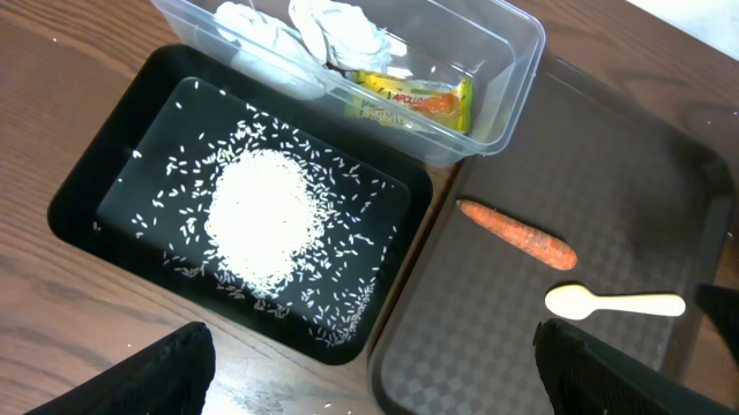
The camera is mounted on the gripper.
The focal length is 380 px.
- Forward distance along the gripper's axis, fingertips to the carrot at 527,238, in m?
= 0.255
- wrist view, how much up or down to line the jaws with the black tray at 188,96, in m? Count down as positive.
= -0.012
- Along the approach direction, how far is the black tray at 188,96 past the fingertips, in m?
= 0.292
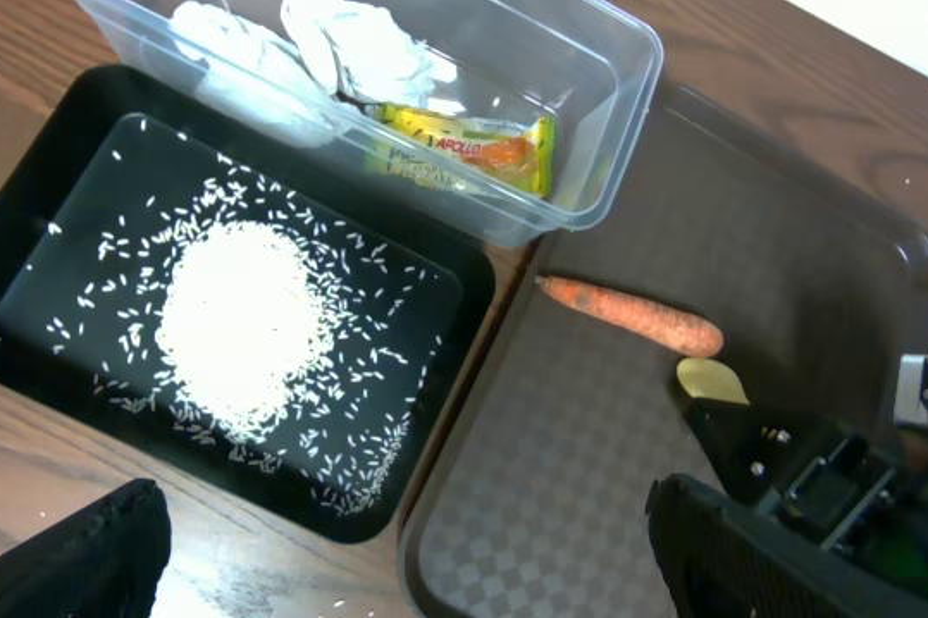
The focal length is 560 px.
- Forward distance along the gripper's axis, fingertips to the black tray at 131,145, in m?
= 0.290
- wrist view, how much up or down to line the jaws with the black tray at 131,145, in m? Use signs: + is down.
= -0.010
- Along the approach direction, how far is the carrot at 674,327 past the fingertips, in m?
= 0.266
